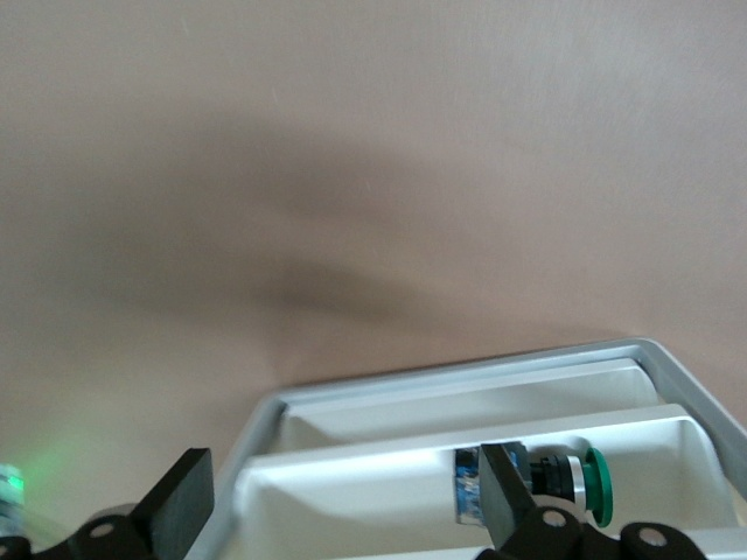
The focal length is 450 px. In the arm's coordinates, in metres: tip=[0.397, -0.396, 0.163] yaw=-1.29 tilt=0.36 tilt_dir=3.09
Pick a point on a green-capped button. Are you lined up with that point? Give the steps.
Green-capped button: pixel (573, 484)
Going straight down, the gripper lands at: (390, 273)
Gap right in the image ≈ 0.105 m
Gap up in the image ≈ -0.069 m
Image right, in the arm's axes = (cos(yaw), sin(yaw)) = (cos(-1.29), sin(-1.29)) = (0.277, -0.961)
Image up, in the arm's axes = (-sin(yaw), cos(yaw)) = (0.961, 0.277)
Move = gap right × image right + gap up × image up = 0.105 × (0.277, -0.961) + (-0.069) × (0.961, 0.277) = (-0.037, -0.120) m
Goal = tip + move = (0.397, -0.396) + (-0.037, -0.120) = (0.360, -0.516) m
Distance to move = √((-0.037)² + (-0.120)²) = 0.126 m
Lined up (within 0.02 m)? 0.126 ≥ 0.02, so no
